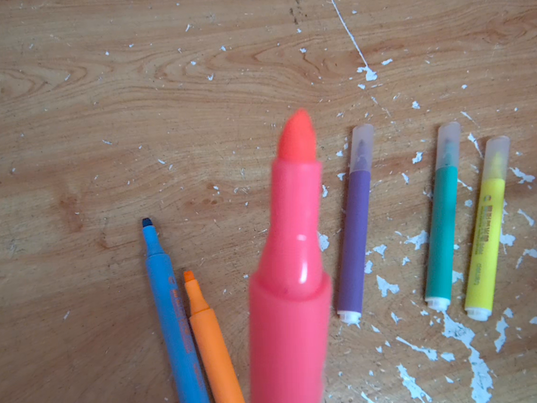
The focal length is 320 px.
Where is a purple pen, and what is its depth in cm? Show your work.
Location: (349, 304)
Opposite edges: (348, 323), (361, 124)
Apparent size = √((361 - 348)² + (323 - 124)²) = 199 px
Physical size ≈ 13.4 cm
Depth = focal length · physical size / apparent size = 320 · 13.4 / 199 = 21.5 cm
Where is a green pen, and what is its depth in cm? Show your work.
Location: (437, 296)
Opposite edges: (437, 310), (449, 122)
Apparent size = √((449 - 437)² + (310 - 122)²) = 188 px
Physical size ≈ 13.4 cm
Depth = focal length · physical size / apparent size = 320 · 13.4 / 188 = 22.8 cm
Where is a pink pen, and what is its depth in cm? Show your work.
Location: (289, 280)
Opposite edges: (250, 325), (327, 325)
Apparent size = 327 - 250 = 77 px
Physical size ≈ 1.4 cm
Depth = focal length · physical size / apparent size = 320 · 1.4 / 77 = 5.8 cm
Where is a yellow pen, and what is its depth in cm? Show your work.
Location: (488, 227)
Opposite edges: (477, 320), (496, 137)
Apparent size = √((496 - 477)² + (320 - 137)²) = 184 px
Physical size ≈ 13.4 cm
Depth = focal length · physical size / apparent size = 320 · 13.4 / 184 = 23.3 cm
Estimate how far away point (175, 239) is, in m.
0.21
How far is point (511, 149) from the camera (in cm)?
25.9
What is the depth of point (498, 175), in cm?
23.8
